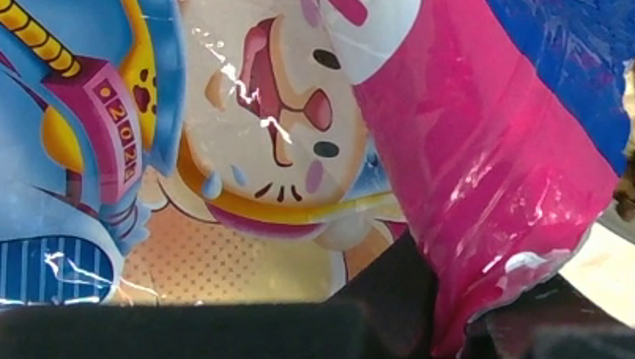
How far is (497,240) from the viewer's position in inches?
3.45

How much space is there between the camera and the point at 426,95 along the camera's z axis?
0.090 m

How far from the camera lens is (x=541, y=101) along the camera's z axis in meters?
0.088

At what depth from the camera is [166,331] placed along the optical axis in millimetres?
39

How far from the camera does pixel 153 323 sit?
0.129 feet

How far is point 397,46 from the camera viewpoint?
91 millimetres

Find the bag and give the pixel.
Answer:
(178, 44)

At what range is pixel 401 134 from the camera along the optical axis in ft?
0.301
